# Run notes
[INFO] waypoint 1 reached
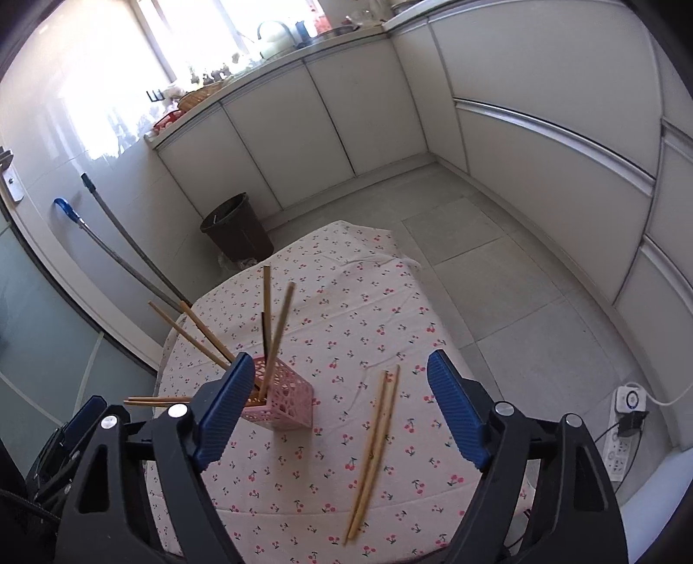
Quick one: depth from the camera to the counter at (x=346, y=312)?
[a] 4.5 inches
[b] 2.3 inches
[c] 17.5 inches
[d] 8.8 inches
c
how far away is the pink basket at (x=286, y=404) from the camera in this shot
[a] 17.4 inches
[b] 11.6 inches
b
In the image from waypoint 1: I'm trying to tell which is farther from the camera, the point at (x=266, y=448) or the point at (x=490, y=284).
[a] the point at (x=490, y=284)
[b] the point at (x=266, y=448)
a
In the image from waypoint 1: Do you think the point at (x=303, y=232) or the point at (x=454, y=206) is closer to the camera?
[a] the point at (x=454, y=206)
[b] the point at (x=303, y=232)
a
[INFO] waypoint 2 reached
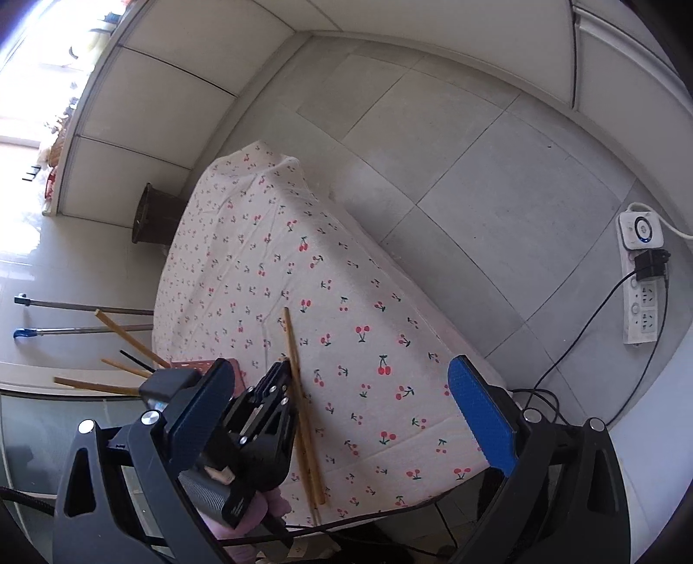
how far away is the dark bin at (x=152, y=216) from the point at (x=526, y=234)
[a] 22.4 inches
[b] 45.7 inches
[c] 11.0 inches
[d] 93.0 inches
b
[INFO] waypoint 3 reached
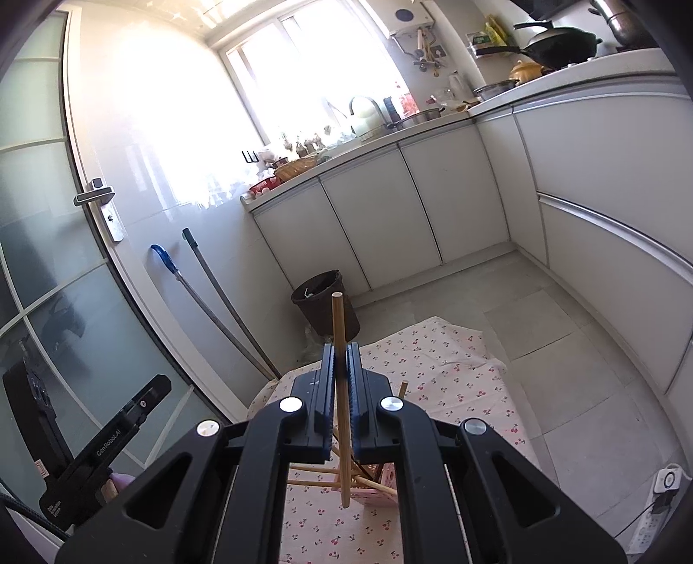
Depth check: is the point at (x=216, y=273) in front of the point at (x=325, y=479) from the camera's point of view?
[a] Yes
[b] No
b
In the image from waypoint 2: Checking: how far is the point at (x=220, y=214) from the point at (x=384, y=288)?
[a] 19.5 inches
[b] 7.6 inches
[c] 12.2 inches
c
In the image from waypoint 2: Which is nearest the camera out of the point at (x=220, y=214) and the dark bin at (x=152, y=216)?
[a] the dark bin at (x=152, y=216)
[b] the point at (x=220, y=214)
b
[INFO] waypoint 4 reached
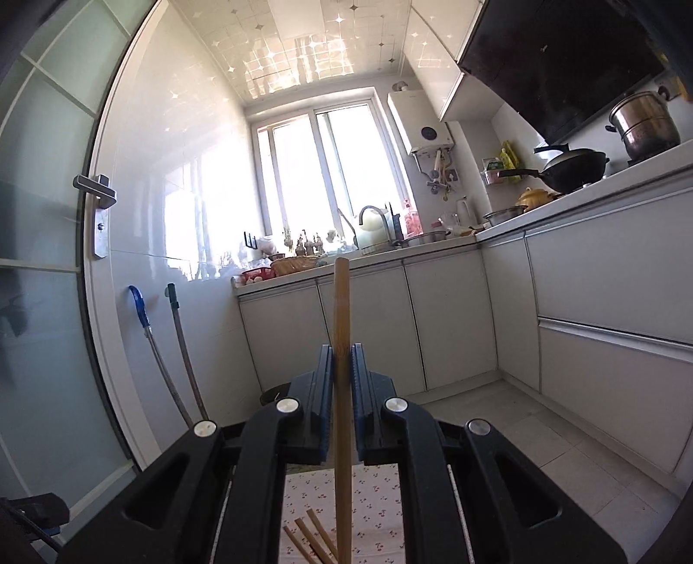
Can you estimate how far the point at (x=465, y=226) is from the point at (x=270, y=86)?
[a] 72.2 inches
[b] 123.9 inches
a
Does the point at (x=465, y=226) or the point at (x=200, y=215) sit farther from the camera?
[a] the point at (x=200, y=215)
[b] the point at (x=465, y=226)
b
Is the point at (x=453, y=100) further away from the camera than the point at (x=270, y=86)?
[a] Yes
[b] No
b
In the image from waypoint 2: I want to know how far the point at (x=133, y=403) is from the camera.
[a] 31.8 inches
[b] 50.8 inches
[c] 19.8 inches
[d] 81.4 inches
c
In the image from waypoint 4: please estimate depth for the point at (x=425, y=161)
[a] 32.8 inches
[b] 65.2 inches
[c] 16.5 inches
b
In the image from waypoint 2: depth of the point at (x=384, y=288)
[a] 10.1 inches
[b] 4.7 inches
a
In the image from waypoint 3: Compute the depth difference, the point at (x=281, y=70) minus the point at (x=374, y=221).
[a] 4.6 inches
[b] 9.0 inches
b
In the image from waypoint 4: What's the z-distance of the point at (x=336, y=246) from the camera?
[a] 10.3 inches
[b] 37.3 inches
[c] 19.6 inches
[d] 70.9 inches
d
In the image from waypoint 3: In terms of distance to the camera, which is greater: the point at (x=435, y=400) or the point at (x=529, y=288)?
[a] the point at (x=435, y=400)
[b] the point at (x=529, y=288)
b
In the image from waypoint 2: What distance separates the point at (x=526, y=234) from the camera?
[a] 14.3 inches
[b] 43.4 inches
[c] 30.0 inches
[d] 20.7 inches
a
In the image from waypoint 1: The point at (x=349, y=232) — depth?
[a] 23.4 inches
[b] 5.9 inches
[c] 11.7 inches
a
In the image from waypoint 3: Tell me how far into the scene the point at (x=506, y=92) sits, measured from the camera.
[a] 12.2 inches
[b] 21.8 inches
b
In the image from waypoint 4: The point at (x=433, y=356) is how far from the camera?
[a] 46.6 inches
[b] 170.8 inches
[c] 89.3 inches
a
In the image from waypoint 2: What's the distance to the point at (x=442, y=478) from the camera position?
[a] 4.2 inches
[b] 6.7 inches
b
